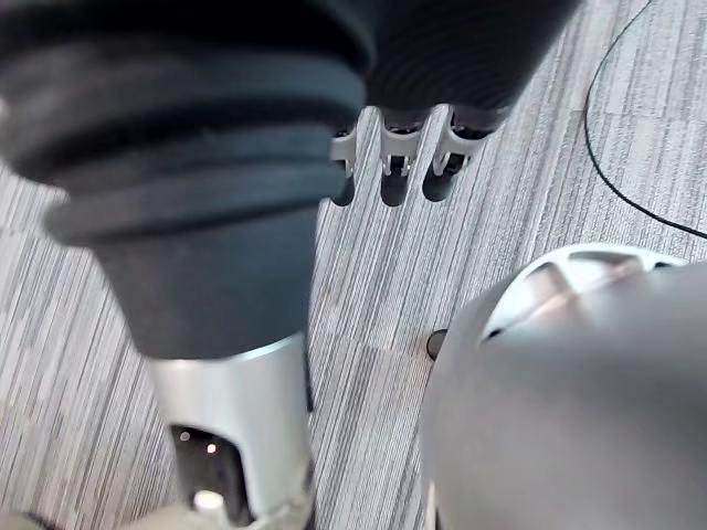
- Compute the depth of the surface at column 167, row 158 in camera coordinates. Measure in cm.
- Its depth is about 6.1 cm.
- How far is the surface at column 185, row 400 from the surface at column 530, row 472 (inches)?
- Just about 5.3 in.
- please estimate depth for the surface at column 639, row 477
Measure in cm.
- 10.2 cm from the camera.
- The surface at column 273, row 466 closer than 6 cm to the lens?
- No.
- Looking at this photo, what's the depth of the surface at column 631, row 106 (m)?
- It's about 0.548 m away.
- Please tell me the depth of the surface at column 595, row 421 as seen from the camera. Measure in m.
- 0.125 m from the camera.
